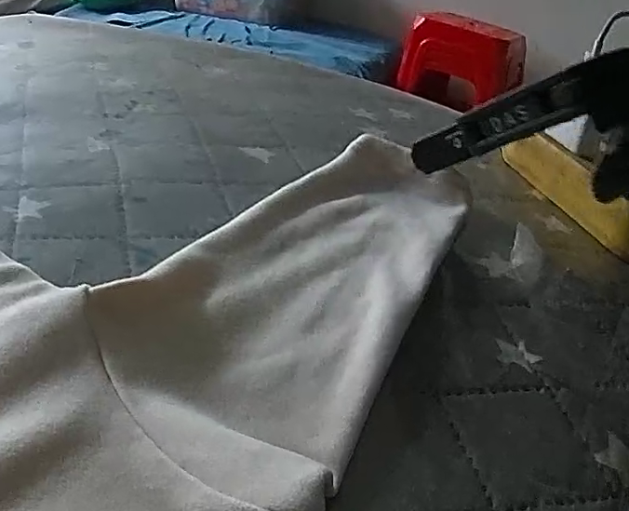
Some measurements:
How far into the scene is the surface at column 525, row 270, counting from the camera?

around 34.1 cm

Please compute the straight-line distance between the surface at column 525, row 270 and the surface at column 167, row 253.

around 17.7 cm

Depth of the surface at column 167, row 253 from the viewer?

around 29.7 cm

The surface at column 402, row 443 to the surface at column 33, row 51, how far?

around 50.8 cm

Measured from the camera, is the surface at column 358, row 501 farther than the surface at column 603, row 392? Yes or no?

no

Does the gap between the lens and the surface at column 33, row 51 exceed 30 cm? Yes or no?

yes

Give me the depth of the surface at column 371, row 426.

around 22.3 cm

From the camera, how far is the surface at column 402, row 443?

around 21.9 cm

